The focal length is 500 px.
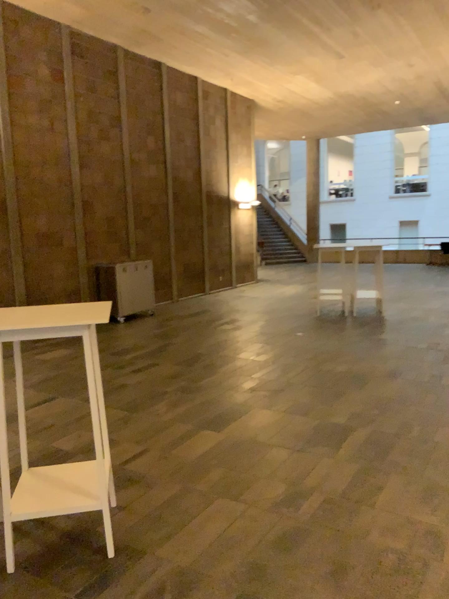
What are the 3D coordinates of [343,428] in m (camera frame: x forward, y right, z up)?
(3.81, 0.90, -0.99)

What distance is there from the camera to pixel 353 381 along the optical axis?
15.9ft

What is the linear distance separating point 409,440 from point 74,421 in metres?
2.59

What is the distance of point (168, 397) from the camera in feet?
15.0

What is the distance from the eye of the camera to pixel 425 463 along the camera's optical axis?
10.6ft

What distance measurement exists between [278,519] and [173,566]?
622 millimetres

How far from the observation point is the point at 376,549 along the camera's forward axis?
240cm

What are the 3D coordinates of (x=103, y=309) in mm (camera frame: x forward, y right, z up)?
(2396, -587, -53)

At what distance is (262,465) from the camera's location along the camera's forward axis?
3.27 metres

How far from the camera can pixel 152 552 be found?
2.44 metres

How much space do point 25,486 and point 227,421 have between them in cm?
181

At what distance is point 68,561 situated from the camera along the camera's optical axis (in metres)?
2.39

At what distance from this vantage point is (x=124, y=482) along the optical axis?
311 cm

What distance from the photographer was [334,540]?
247 cm

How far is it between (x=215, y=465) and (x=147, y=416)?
1048 millimetres

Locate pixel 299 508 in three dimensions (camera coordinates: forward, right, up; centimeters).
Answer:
(277, 41, -116)
